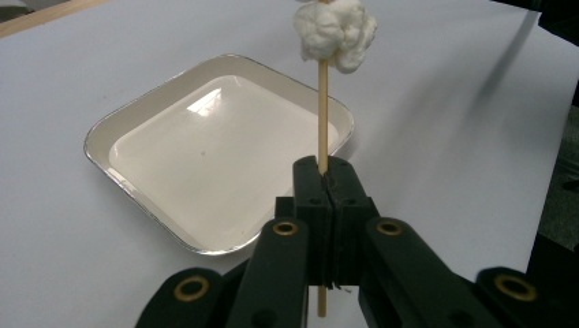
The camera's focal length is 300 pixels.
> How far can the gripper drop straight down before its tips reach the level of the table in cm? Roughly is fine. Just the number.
7
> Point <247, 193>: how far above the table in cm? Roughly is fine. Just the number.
0
